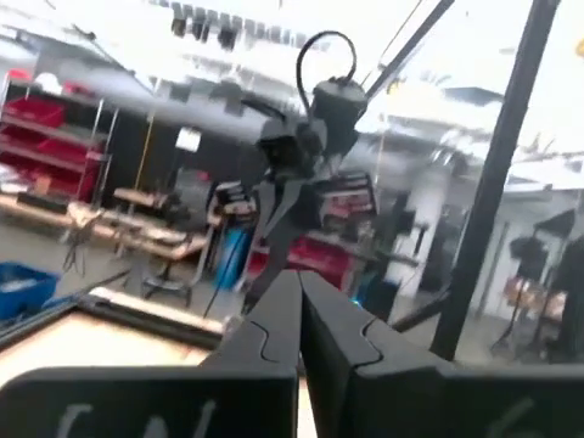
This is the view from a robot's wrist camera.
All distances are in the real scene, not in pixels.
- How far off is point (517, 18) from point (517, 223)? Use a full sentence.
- The vector from point (517, 223) to point (517, 18) has a length of 1.86m.
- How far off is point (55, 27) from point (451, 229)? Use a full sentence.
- The vector from point (451, 229) to point (55, 27) has a length of 5.36m.
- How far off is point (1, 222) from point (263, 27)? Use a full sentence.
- The vector from point (263, 27) to point (1, 222) has a length of 3.74m.
